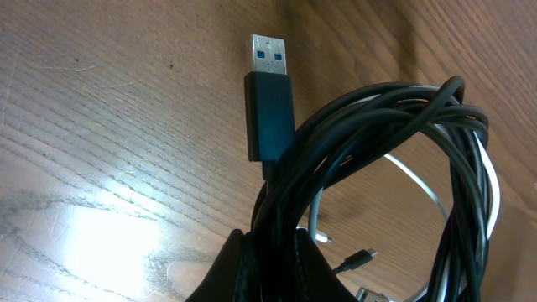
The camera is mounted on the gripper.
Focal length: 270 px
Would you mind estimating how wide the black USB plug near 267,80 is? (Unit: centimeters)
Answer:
Probably around 1.7 cm.
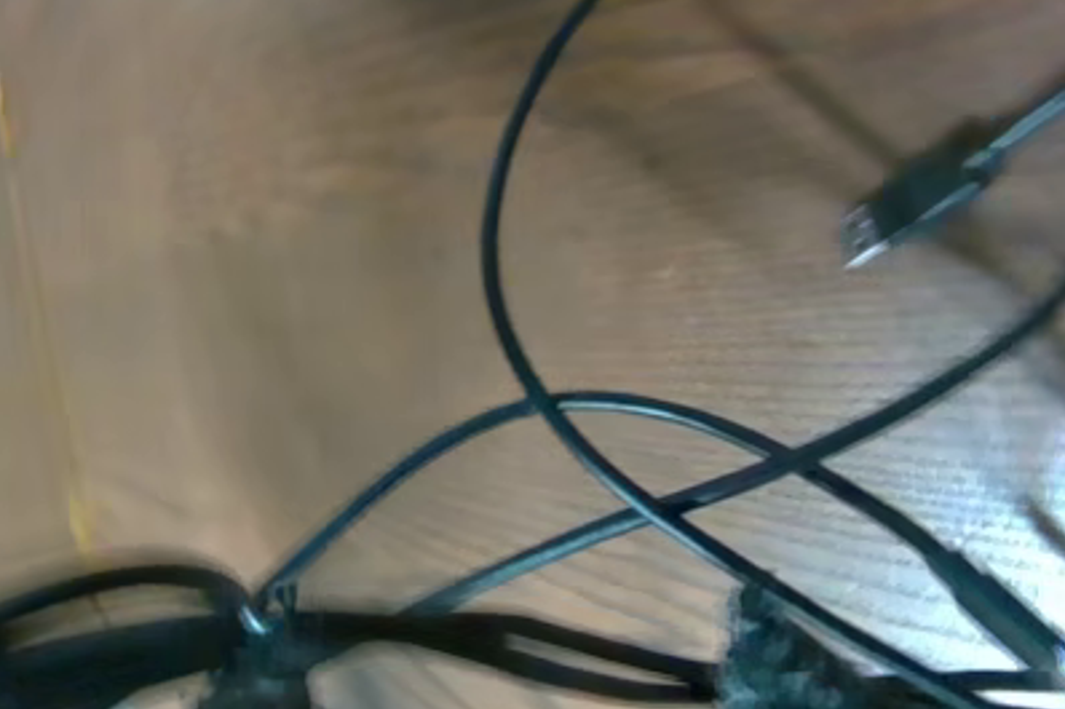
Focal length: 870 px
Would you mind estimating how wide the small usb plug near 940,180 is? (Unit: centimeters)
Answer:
Probably around 1.7 cm.
